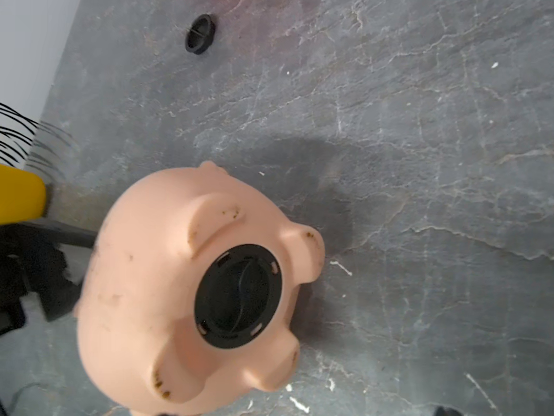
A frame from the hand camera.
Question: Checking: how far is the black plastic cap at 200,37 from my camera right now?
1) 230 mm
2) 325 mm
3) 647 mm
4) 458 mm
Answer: 2

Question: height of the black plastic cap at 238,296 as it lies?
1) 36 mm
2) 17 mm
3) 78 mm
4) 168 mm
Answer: 3

